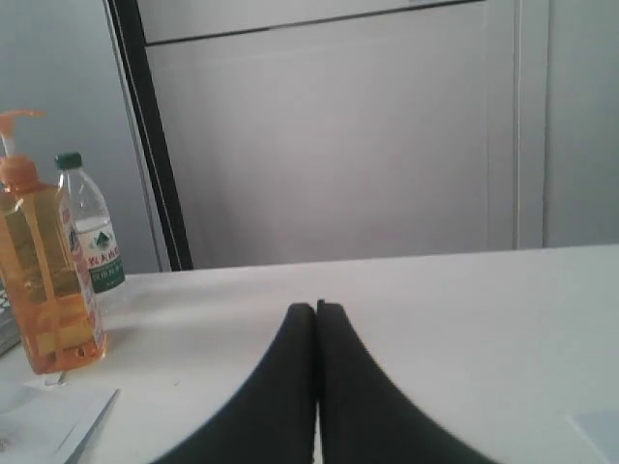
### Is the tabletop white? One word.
Yes

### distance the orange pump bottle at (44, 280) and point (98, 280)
around 0.133 m

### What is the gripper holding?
The gripper doesn't appear to be holding anything.

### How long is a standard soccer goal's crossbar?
About 7.3 metres (24 feet)

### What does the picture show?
A dark gripper points over a mostly bare white table, with an orange pump bottle and a clear bottle with a green cap at the left.

